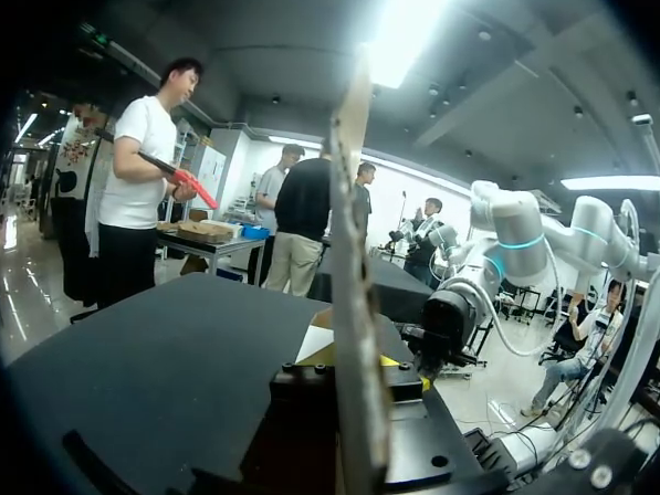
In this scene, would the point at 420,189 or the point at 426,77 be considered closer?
the point at 426,77

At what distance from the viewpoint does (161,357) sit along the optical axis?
274 millimetres

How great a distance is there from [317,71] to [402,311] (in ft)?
11.34

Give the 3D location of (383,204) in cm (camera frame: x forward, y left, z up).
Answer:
(410.0, -95.2, 77.8)

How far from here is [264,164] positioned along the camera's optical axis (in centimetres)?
442.9

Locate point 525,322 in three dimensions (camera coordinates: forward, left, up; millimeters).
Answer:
(3462, -4147, -1531)

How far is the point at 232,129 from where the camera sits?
3.90 meters

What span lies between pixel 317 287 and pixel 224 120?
4308 mm

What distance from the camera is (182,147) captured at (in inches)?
103.71

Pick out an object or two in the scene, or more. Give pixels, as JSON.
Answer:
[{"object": "lid panel", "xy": [356, 299]}]

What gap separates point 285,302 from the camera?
0.66 meters

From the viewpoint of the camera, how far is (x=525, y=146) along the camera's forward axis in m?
2.66

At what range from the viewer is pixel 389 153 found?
418.5 cm

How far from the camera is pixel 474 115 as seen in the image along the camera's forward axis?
263.1cm

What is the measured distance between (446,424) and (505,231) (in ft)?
1.15

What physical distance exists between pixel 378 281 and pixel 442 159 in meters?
4.11

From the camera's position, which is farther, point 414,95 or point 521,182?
point 521,182

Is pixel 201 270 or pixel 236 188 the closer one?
pixel 201 270
